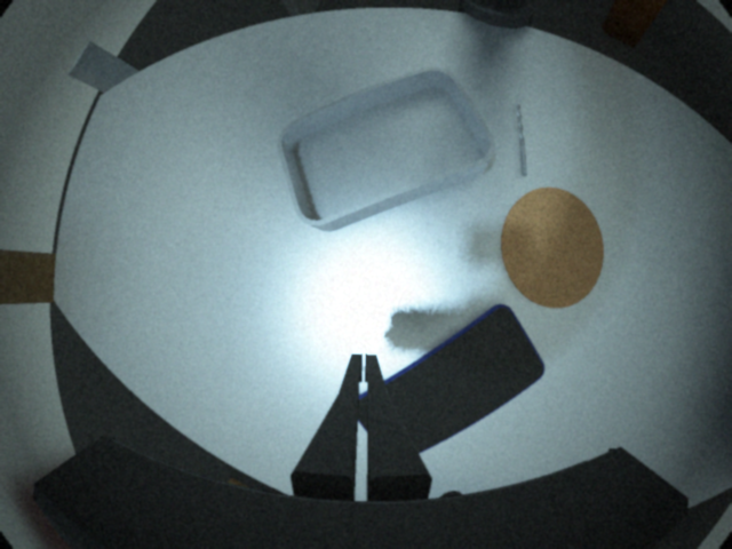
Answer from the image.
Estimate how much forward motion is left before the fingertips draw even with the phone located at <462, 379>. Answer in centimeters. About 2.4 cm, forward only.
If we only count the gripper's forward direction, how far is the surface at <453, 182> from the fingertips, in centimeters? Still 3.4 cm.
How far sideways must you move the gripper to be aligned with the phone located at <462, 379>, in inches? Should be 2.9 in right.
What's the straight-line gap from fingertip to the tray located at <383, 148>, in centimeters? 16.0 cm in a straight line.
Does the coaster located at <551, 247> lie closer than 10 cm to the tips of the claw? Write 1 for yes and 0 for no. 0
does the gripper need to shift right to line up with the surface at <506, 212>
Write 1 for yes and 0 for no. 1
